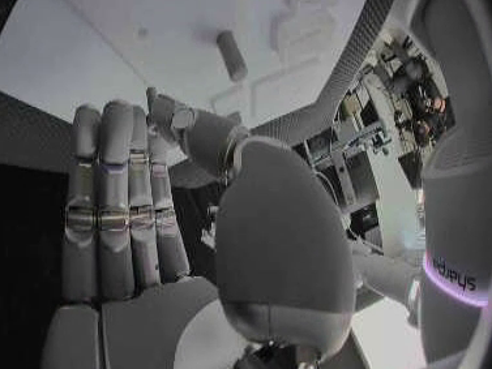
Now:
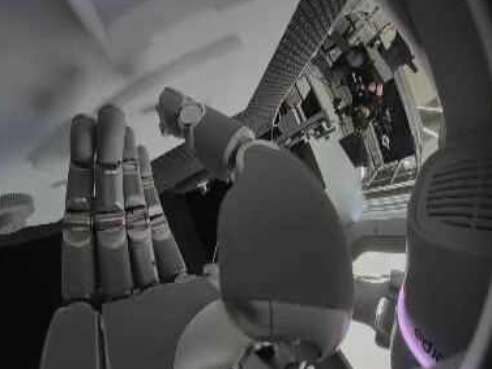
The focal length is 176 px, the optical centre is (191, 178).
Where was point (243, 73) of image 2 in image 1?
[325, 47]
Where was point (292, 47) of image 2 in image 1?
[357, 34]
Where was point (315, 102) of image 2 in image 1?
[373, 111]
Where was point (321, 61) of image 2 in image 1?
[382, 71]
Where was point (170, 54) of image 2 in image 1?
[293, 19]
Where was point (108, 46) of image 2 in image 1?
[270, 2]
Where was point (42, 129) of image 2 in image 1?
[211, 42]
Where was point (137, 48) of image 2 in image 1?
[281, 9]
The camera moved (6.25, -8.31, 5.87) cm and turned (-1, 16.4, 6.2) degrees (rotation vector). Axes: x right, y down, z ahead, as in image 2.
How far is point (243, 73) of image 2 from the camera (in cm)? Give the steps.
Match in image 1: (325, 47)
Lens distortion: too large to triangulate
Estimated depth ≈ 16.0 cm
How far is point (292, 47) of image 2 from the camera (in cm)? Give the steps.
Match in image 1: (357, 34)
Lens distortion: too large to triangulate
Estimated depth ≈ 15.9 cm
